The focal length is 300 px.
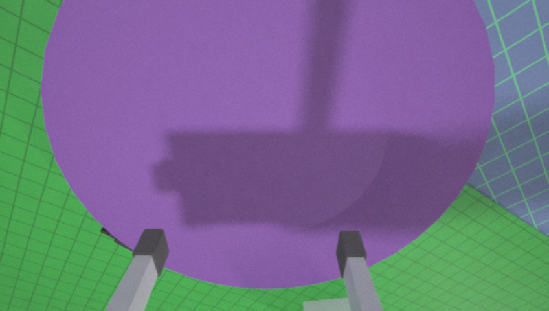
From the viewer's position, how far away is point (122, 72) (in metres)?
0.161

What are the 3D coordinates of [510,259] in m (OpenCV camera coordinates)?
(0.222, 0.098, 0.278)

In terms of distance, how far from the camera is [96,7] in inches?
5.48

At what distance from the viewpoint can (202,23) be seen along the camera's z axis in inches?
5.96

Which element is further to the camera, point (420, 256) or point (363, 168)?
point (420, 256)

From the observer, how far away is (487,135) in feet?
0.597

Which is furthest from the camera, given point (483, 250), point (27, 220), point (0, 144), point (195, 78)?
point (483, 250)

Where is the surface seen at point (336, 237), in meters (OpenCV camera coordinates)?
(0.050, 0.067, 0.241)

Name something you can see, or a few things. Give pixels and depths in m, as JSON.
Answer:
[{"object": "plate", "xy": [267, 126], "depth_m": 0.189}]

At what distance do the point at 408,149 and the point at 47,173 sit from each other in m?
0.251

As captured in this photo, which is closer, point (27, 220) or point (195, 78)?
point (195, 78)

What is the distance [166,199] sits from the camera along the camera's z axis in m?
0.216

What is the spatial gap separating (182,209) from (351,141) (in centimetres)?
13.4

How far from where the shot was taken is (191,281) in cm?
28.2

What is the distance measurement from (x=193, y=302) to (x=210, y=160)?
0.591ft

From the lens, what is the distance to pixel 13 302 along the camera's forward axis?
291 millimetres

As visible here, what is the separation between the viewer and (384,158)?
0.673 feet

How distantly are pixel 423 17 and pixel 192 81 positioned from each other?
12.7 centimetres
